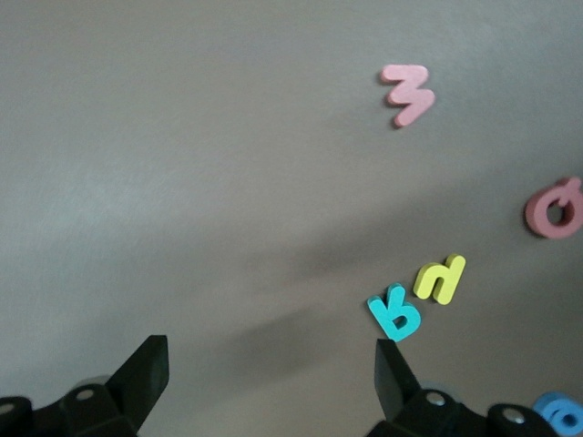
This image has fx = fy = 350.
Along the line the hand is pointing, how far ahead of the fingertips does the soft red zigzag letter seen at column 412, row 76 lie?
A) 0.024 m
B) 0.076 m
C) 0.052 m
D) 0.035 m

C

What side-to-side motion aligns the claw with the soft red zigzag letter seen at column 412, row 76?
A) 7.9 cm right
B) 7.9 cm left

A

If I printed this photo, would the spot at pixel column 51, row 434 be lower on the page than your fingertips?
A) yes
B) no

A

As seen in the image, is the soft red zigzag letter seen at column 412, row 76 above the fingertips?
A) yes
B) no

A

